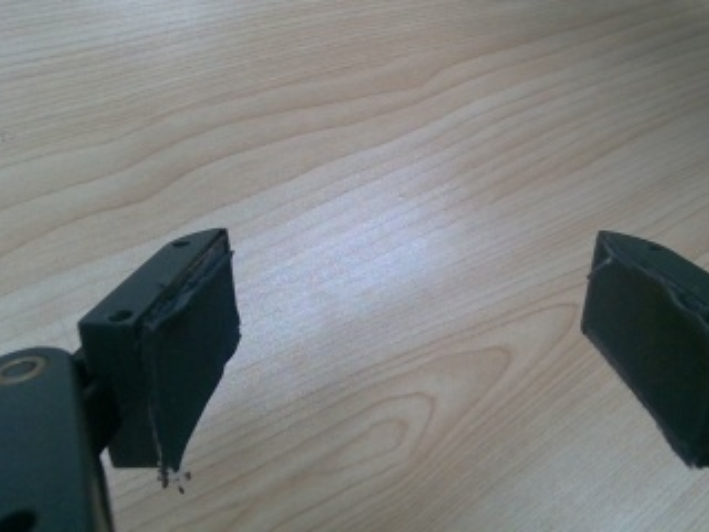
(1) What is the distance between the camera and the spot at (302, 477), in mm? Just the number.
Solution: 149
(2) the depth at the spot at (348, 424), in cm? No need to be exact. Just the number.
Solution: 16
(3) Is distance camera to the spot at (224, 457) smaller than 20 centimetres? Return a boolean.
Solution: true
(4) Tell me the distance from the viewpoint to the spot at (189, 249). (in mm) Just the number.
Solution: 94
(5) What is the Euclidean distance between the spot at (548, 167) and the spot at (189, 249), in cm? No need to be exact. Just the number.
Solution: 18
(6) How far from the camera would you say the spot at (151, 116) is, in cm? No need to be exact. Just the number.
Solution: 19
